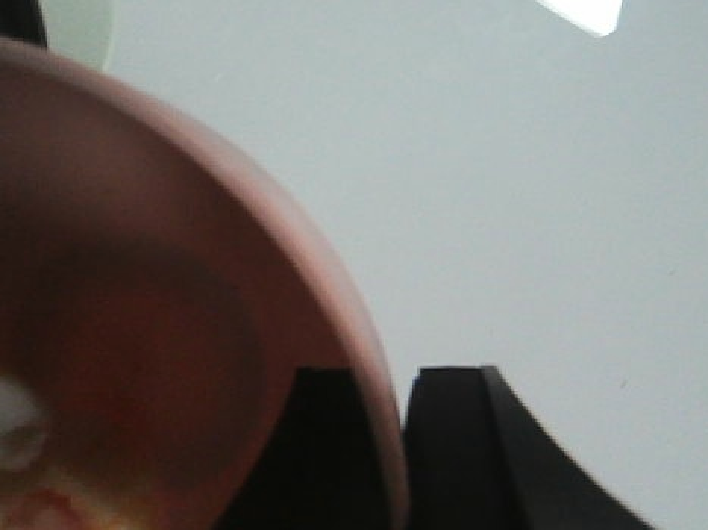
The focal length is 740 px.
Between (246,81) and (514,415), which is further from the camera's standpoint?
(246,81)

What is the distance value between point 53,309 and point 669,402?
1.438 ft

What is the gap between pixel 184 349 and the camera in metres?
0.157

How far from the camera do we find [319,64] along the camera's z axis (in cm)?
42.5

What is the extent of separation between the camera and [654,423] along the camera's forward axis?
0.484 metres

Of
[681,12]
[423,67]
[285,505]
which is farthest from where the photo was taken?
[681,12]

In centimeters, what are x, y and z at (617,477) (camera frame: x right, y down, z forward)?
(16.2, 13.0, 46.2)

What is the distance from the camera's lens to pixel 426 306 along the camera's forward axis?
1.397 feet

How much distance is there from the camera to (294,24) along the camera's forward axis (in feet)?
1.387

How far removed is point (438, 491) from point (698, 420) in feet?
1.566

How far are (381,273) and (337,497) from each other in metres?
0.334

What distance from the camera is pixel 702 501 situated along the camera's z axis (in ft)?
1.607

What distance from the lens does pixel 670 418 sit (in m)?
0.491

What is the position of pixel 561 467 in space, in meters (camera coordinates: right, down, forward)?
(0.024, 0.023, 0.085)

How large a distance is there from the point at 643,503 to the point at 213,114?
1.142ft

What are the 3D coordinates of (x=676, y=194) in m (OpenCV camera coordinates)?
(0.236, -0.051, 0.537)

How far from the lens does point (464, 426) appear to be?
0.317ft

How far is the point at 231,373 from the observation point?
156mm

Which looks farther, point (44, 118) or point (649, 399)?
point (649, 399)

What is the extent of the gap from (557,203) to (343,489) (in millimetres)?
427

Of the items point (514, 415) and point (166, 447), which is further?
point (166, 447)

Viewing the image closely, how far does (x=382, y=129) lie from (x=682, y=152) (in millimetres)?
257

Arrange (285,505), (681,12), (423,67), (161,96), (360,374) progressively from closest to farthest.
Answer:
(285,505), (360,374), (161,96), (423,67), (681,12)
